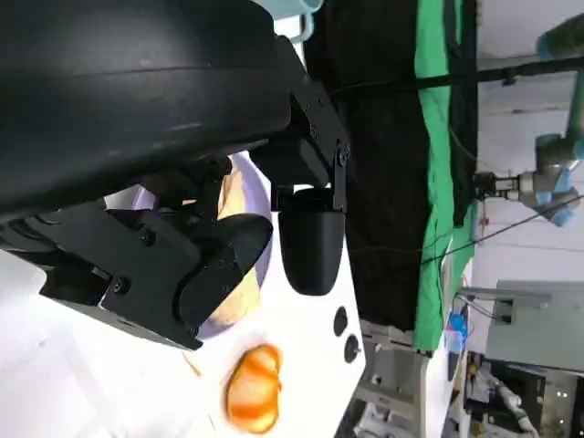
> does the towel at pixel x=242, y=303 sit further than 9 inches away from the lens
yes
> What's the distance between the spot at x=244, y=322 and the towel at pixel x=242, y=303, in inches? Number only.
4
> Could you check if the spot at x=355, y=226 is closer to the camera than 20 inches?
no
> nearer the camera? the spot at x=119, y=352 or the spot at x=462, y=192
spot at x=119, y=352
